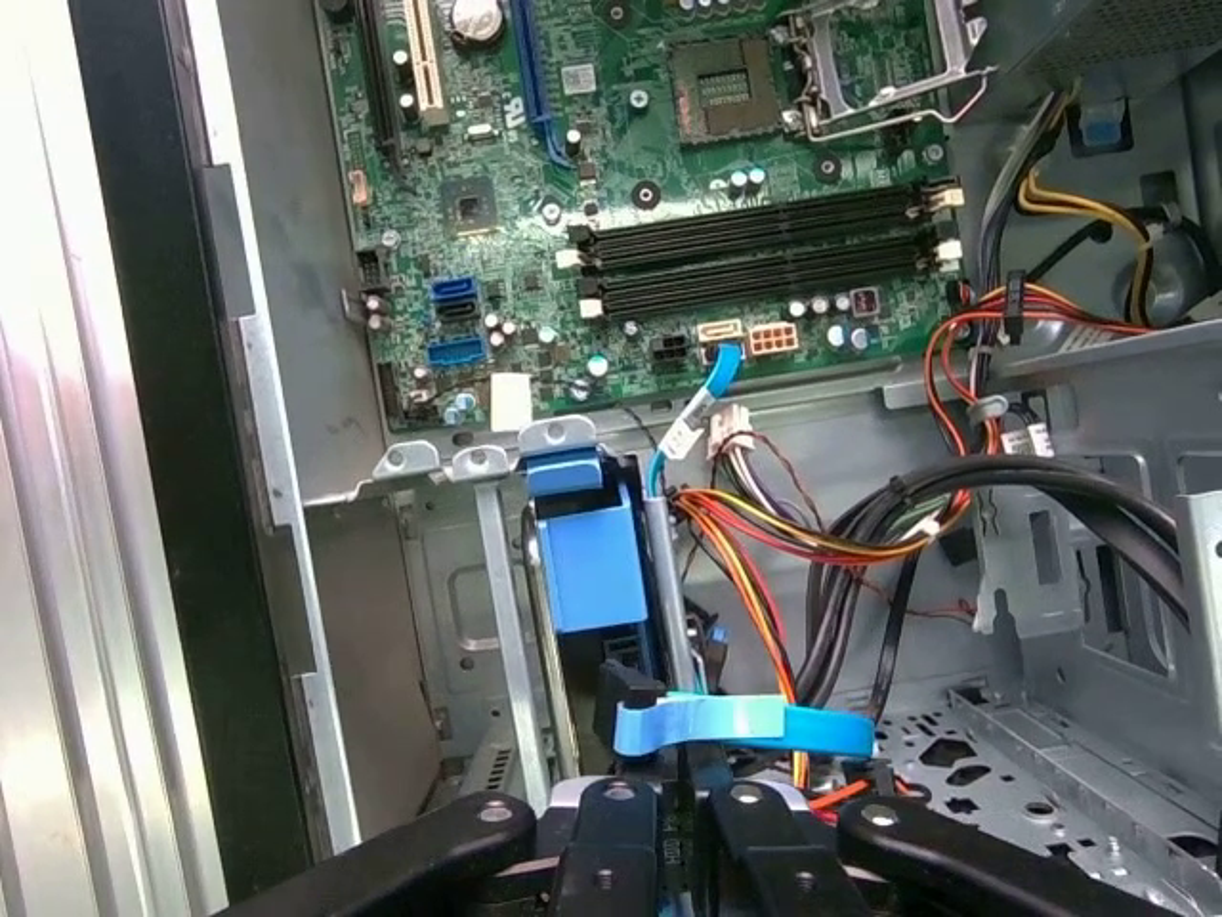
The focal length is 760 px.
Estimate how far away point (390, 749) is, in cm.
25.5
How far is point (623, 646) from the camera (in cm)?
17.7
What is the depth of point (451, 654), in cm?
33.1
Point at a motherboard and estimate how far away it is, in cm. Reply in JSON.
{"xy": [596, 191], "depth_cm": 31.4}
